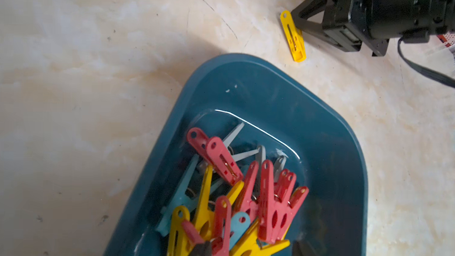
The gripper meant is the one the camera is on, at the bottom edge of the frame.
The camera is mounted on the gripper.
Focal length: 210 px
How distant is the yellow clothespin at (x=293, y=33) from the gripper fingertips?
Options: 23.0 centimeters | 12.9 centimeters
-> 23.0 centimeters
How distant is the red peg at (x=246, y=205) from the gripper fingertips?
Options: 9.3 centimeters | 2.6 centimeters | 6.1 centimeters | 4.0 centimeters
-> 6.1 centimeters
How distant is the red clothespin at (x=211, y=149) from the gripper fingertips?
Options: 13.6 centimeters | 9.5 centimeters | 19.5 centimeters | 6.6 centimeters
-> 6.6 centimeters
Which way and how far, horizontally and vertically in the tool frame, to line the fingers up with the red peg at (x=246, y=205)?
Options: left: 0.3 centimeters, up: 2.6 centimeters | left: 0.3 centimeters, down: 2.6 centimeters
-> left: 0.3 centimeters, down: 2.6 centimeters
